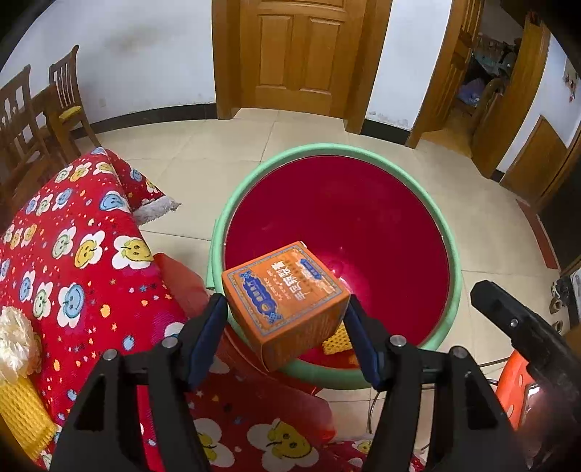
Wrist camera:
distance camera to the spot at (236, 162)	1.08 m
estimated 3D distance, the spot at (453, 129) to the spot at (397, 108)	1.31 m
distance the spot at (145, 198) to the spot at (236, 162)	0.79 m
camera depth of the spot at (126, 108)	1.21 m
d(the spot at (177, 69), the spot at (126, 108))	0.61 m
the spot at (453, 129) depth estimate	1.72 m
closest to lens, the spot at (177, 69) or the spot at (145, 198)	the spot at (145, 198)
